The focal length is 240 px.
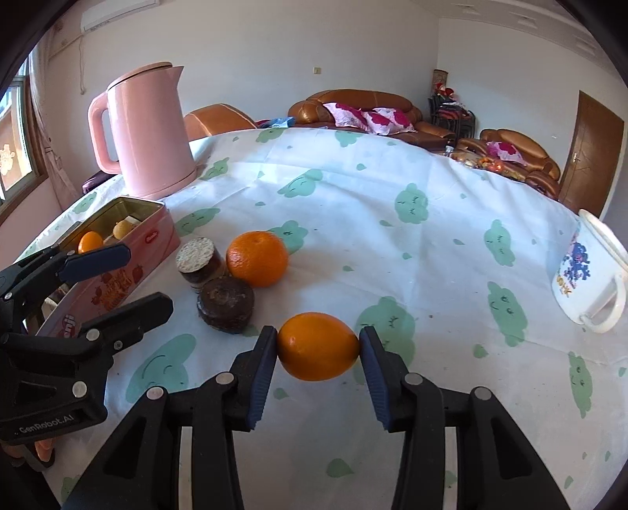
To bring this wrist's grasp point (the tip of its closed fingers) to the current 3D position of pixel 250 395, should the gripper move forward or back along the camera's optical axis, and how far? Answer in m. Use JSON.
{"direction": "back", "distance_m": 0.058}

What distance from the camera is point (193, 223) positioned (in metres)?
0.252

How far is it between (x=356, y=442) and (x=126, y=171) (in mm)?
466

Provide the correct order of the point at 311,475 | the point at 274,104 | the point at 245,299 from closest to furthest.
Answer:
the point at 311,475 → the point at 245,299 → the point at 274,104

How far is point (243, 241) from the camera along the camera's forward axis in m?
0.172

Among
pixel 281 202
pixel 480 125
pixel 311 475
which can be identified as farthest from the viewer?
pixel 480 125

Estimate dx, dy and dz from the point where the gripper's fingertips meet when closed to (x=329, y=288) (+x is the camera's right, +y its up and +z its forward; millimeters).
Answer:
(8, 22, 53)

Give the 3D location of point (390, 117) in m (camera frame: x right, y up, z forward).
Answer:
(0.851, 1.763, 2.283)

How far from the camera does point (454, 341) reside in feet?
0.473

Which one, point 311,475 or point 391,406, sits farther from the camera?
point 311,475

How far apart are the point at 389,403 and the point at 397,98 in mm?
3608

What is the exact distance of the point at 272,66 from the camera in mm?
1828

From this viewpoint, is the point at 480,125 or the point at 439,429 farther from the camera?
the point at 480,125

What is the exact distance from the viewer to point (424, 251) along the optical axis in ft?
0.699

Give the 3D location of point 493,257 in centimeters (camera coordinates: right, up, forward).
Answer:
(19.3, 1.4, 21.2)

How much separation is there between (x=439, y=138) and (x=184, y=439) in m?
3.342

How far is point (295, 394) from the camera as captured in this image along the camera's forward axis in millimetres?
124

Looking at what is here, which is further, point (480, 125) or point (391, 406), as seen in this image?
point (480, 125)

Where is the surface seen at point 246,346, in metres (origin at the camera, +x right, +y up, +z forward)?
(-0.046, -0.049, 0.147)

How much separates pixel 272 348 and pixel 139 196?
37.8cm

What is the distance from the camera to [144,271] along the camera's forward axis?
0.624 feet

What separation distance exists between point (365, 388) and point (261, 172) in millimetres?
322

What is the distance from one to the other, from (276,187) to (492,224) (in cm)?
28.8

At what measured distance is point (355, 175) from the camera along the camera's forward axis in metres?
0.303

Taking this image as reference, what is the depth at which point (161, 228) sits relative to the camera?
0.652 ft

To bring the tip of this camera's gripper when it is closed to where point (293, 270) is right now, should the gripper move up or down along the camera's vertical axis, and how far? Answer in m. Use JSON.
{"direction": "up", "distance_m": 0.036}

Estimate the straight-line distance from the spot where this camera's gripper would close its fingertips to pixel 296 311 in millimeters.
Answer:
41
